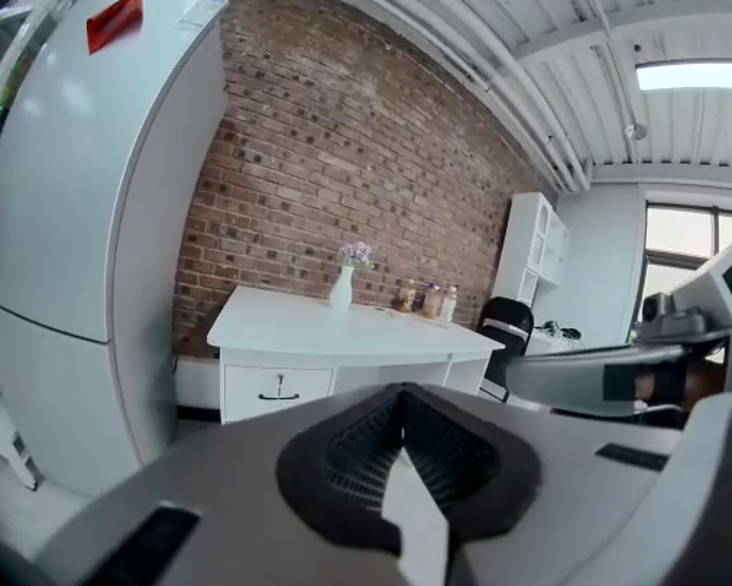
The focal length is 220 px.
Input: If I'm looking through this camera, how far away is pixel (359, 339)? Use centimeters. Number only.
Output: 72.1
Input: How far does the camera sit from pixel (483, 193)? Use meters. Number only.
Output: 1.469
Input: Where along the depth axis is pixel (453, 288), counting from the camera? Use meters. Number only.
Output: 1.080
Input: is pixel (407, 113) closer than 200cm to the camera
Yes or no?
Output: yes
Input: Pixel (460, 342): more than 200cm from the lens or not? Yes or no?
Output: no
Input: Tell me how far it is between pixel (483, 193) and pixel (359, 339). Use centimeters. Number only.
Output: 153.6
